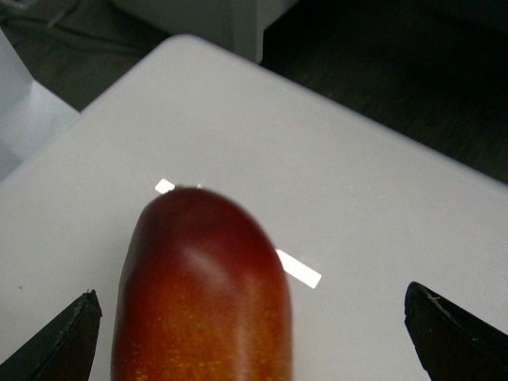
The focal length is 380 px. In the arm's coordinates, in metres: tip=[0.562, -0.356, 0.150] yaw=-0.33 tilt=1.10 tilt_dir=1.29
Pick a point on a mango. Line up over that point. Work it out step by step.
Mango: at (203, 316)
Where the gripper would land: (252, 313)
Offset right in the image ≈ -0.015 m
Offset up in the image ≈ -0.001 m
Image right, in the arm's axes = (cos(yaw), sin(yaw)) = (cos(-0.33), sin(-0.33)) = (0.946, -0.324)
Image up, in the arm's axes = (-sin(yaw), cos(yaw)) = (0.324, 0.946)
Move = offset right × image right + offset up × image up = -0.015 × (0.946, -0.324) + (-0.001) × (0.324, 0.946) = (-0.015, 0.004) m
Goal = tip + move = (0.562, -0.356) + (-0.015, 0.004) = (0.547, -0.352) m
Length of the move = √((-0.015)² + 0.004²) = 0.016 m
Already lined up (within 0.02 m)? 0.016 < 0.02, so yes
